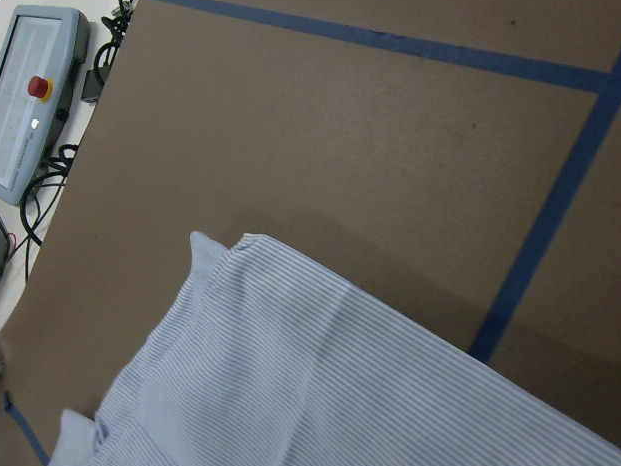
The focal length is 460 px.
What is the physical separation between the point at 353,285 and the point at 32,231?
0.599m

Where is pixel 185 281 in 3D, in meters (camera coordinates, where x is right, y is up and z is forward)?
(-0.090, -0.035, 0.333)

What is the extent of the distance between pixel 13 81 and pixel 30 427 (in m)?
0.567

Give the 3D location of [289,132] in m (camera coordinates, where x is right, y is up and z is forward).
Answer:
(-0.014, 0.066, 0.302)

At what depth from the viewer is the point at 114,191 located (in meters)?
0.400

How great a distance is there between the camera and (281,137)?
305 mm

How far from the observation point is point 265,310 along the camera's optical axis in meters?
0.271

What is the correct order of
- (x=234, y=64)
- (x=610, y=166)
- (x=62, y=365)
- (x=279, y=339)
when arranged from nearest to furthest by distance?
(x=610, y=166)
(x=279, y=339)
(x=234, y=64)
(x=62, y=365)

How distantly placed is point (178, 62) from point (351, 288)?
10.10 inches

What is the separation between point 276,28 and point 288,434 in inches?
10.43

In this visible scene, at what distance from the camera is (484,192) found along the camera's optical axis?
22.6 cm

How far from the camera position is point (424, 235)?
0.240 meters

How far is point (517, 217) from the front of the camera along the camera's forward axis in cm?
21.6

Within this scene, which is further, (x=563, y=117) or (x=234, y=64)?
(x=234, y=64)

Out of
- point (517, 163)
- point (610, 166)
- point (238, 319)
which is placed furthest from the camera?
point (238, 319)

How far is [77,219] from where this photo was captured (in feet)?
1.392

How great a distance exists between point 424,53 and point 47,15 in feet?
2.213

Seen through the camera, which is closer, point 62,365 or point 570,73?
point 570,73

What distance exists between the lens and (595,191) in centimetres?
20.0

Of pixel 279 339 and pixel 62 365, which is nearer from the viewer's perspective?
pixel 279 339

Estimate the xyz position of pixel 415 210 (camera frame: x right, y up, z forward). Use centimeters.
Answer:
(5.6, 1.2, 24.5)

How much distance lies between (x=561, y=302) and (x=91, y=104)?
2.103 ft

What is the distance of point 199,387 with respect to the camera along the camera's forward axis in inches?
11.90
